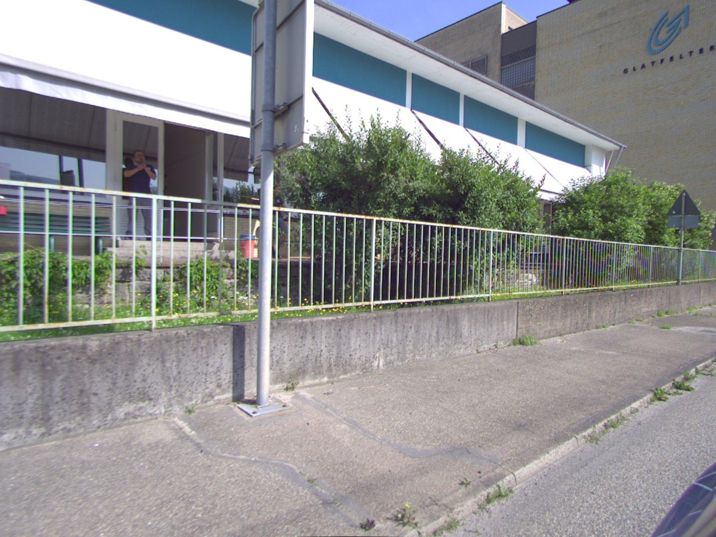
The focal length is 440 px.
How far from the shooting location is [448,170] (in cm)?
899

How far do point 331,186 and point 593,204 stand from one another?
34.7ft

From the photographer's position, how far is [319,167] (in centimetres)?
702

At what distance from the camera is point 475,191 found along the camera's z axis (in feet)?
25.2

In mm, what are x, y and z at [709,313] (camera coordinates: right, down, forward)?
(9867, 1197, 12649)

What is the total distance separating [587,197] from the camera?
47.1 feet

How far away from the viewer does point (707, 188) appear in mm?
25024

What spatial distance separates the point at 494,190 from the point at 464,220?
34.8 inches

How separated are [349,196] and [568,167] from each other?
1718 centimetres

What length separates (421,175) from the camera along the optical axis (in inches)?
327

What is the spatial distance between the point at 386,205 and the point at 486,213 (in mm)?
2025

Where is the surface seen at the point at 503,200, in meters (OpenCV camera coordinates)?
(2.89, -1.30, 8.87)

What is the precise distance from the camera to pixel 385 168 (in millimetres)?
6657

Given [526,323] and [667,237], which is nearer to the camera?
[526,323]

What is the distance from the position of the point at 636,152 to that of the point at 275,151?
1191 inches

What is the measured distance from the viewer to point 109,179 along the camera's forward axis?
8.93 m

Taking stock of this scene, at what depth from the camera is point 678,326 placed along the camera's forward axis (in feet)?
33.2

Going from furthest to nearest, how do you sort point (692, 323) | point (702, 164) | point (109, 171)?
point (702, 164), point (692, 323), point (109, 171)

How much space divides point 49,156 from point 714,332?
22077 mm

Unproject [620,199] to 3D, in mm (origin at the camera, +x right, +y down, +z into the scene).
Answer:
(8079, -2035, 13808)

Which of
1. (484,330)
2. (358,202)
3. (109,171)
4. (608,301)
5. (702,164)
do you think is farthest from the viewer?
(702,164)

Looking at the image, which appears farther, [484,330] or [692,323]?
[692,323]

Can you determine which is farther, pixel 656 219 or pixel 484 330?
pixel 656 219
